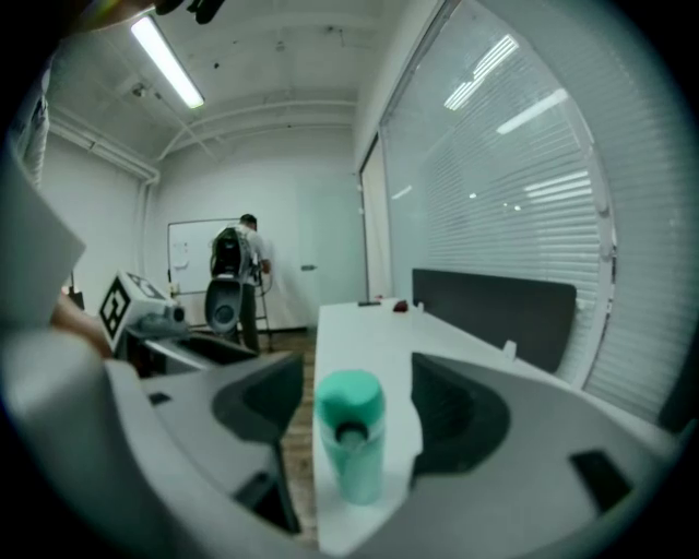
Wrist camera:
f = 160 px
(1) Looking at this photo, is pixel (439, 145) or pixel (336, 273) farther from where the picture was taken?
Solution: Pixel (336, 273).
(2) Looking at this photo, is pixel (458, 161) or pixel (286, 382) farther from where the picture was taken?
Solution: Pixel (458, 161).
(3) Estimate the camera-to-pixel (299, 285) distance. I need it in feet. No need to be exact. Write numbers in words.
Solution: Eight feet.
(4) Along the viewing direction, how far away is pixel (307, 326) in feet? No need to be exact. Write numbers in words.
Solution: Eight feet.
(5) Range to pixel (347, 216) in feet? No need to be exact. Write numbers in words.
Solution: Seven feet.
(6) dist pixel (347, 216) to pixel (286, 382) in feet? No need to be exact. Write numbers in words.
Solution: Eight feet.
